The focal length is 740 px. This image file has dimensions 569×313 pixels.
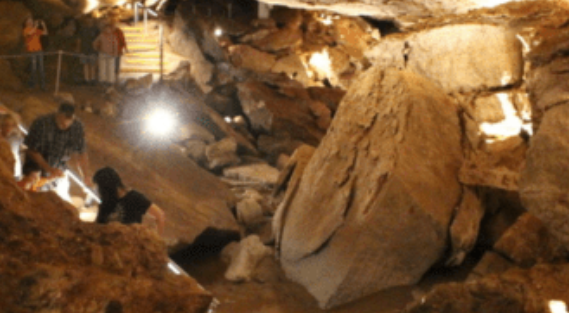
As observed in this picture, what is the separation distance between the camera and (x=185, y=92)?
16.4 meters

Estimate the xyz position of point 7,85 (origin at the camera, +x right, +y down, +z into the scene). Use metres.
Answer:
(-5.11, -1.31, 13.67)

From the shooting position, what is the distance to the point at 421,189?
9.38 metres

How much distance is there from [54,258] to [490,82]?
25.0 ft

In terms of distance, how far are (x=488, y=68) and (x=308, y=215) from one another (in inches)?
130

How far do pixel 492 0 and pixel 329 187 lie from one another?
3.31 m

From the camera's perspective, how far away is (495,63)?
1053 cm

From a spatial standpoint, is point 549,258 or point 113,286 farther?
point 549,258

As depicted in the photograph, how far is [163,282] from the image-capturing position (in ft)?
16.4

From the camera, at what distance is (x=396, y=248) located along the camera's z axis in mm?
9344

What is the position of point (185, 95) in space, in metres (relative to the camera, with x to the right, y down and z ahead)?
(-2.16, -1.32, 16.22)

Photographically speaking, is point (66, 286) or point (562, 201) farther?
point (562, 201)

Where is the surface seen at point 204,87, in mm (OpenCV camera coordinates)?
(-1943, -1681, 18137)

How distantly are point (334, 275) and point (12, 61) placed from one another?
908 centimetres

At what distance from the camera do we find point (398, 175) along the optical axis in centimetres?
932

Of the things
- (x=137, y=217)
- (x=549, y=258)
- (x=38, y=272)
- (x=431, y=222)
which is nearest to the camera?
(x=38, y=272)

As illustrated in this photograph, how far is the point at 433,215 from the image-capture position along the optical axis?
928cm

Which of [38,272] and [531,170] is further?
[531,170]

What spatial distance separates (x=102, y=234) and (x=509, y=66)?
23.6ft

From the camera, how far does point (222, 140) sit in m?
15.2

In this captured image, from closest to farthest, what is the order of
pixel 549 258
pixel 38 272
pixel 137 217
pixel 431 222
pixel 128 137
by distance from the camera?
pixel 38 272
pixel 137 217
pixel 549 258
pixel 431 222
pixel 128 137

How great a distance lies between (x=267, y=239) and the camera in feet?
37.5

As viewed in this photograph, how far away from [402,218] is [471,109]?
2.38 metres
